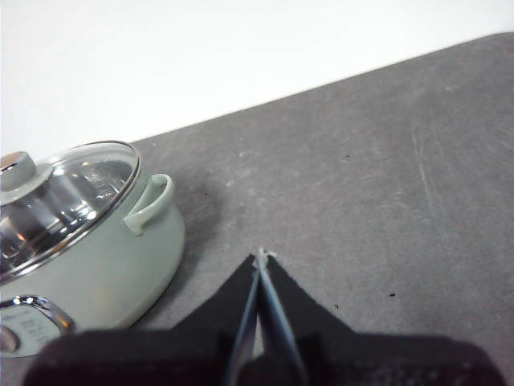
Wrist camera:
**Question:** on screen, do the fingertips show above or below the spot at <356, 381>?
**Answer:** Above.

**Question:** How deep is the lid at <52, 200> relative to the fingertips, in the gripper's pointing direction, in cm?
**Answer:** 33

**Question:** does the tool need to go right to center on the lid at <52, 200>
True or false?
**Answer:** False.

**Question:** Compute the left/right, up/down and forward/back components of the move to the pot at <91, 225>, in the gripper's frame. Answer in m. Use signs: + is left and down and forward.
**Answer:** 0.16, 0.08, 0.18

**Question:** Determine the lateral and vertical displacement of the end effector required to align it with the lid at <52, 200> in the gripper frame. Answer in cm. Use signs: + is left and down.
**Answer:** 28, 11

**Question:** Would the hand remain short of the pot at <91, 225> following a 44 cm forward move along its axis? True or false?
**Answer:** False.

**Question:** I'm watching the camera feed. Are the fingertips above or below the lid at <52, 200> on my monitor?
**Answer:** Below.

